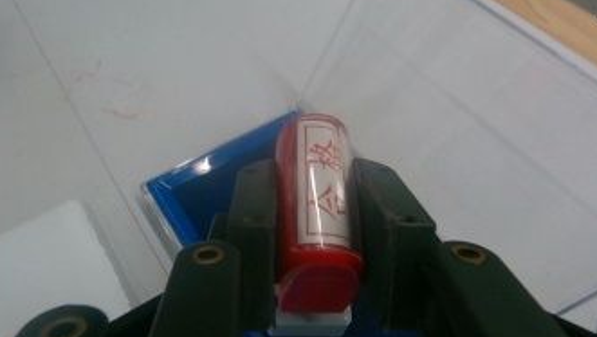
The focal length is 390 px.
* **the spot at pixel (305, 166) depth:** 9 centimetres
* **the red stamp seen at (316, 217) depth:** 9 centimetres
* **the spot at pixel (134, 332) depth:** 6 centimetres
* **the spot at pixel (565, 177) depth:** 21 centimetres
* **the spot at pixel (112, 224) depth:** 17 centimetres
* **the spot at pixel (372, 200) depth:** 8 centimetres
